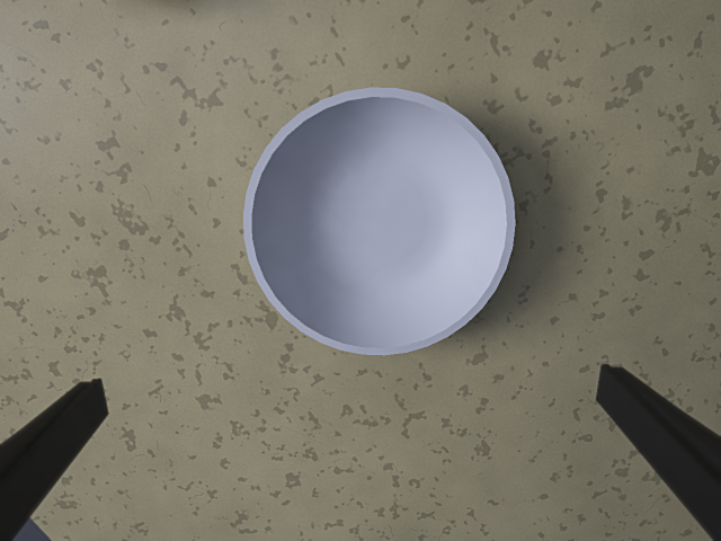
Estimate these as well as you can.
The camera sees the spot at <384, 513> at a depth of 24.1 centimetres.
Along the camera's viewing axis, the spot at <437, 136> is 17.9 centimetres out.
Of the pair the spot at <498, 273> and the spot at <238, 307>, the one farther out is the spot at <238, 307>.
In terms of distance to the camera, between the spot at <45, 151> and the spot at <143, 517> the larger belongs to the spot at <143, 517>.
